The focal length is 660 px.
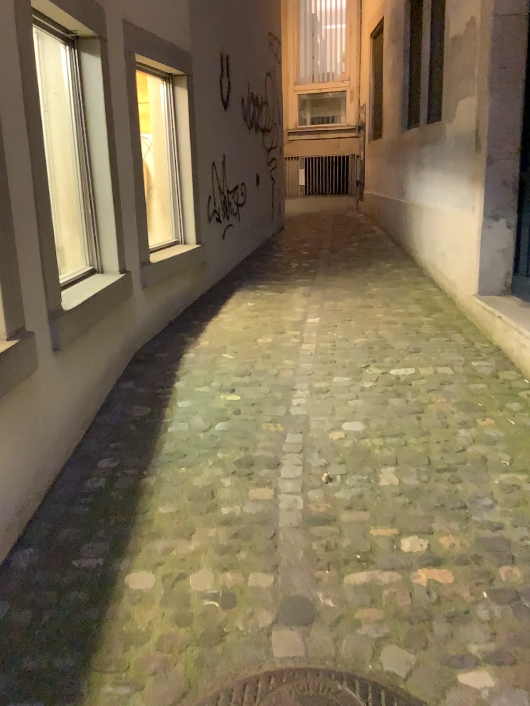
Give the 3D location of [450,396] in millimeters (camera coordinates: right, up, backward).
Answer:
(866, -202, -3113)

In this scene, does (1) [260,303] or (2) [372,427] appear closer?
(2) [372,427]

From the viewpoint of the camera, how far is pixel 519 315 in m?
3.69

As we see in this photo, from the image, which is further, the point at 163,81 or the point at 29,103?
the point at 163,81

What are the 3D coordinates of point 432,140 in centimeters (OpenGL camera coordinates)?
(124, 158, -494)

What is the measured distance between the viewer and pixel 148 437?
284cm

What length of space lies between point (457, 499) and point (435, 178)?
314 cm

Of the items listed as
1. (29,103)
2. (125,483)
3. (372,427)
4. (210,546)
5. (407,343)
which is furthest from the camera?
(407,343)

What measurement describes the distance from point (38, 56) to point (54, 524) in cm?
204

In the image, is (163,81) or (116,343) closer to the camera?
(116,343)

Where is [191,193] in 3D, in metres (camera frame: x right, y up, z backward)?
(-0.53, 1.16, -4.78)

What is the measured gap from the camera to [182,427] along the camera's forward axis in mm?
2912

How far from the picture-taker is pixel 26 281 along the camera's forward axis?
2.29m

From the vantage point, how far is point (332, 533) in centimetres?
218

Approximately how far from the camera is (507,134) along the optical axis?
393cm

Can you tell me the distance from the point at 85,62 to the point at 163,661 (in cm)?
286

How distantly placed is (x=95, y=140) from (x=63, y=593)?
2.37 meters

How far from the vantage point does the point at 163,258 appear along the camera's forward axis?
14.4ft

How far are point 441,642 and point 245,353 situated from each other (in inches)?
89.1

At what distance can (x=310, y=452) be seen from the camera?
2686mm

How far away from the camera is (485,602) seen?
1.84 meters

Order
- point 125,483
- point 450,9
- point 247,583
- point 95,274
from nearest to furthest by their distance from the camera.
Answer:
point 247,583 → point 125,483 → point 95,274 → point 450,9

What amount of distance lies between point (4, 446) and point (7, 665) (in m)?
0.64
